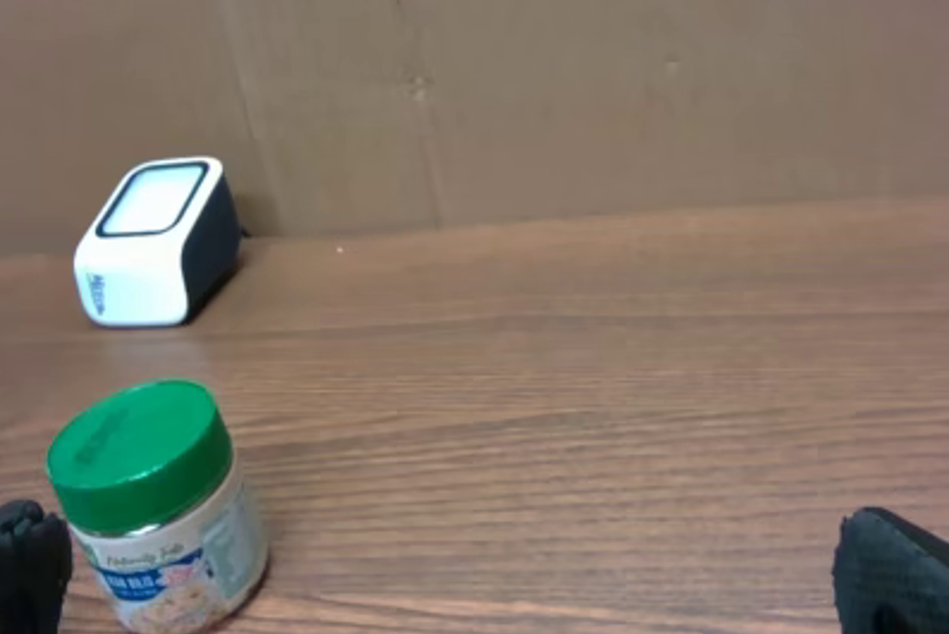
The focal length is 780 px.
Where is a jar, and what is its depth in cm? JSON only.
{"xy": [147, 477], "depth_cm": 27.9}
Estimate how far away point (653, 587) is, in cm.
30.2
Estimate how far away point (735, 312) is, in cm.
46.9
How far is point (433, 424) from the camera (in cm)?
41.4
